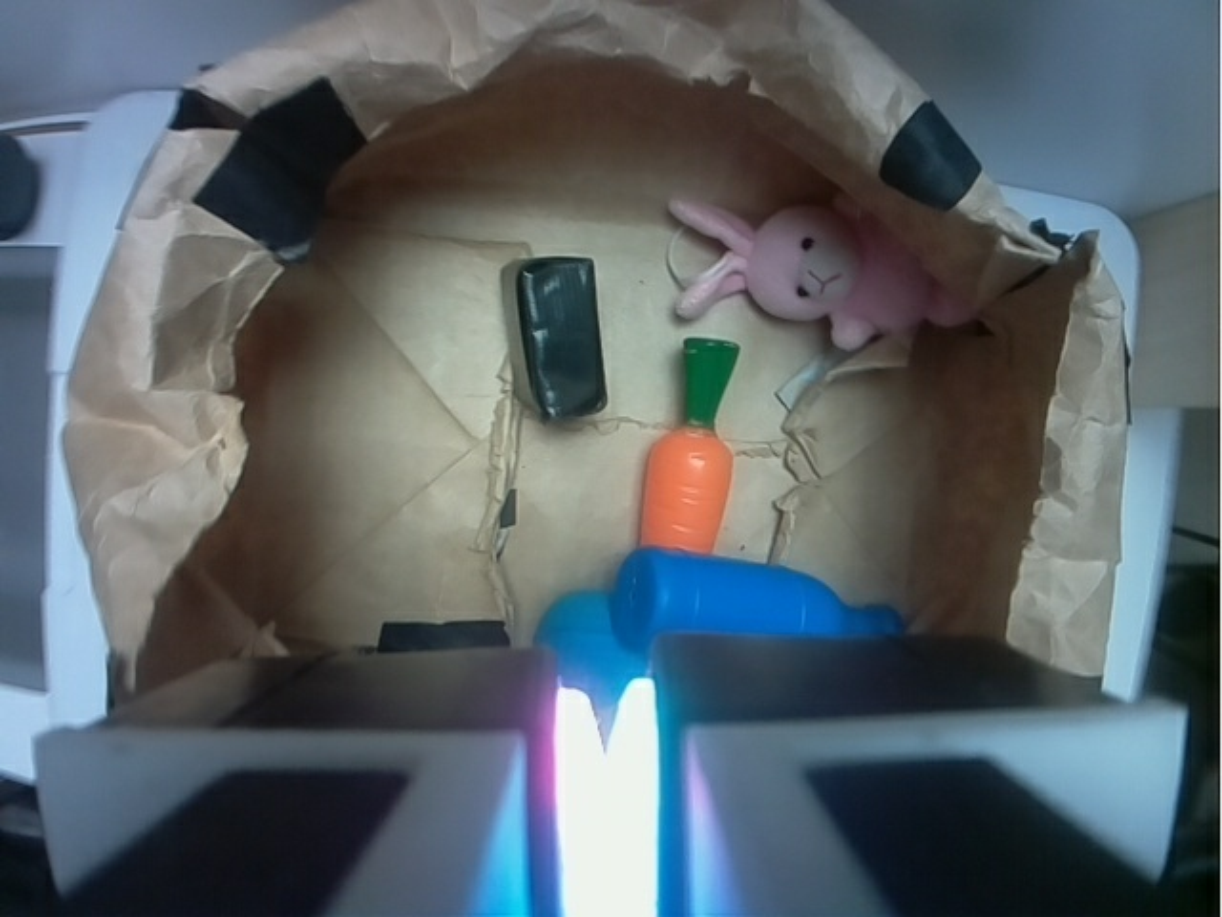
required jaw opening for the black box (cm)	2.6
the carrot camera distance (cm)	22.3
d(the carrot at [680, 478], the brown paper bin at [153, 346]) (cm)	16.0
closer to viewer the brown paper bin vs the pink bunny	brown paper bin
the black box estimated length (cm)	5.4
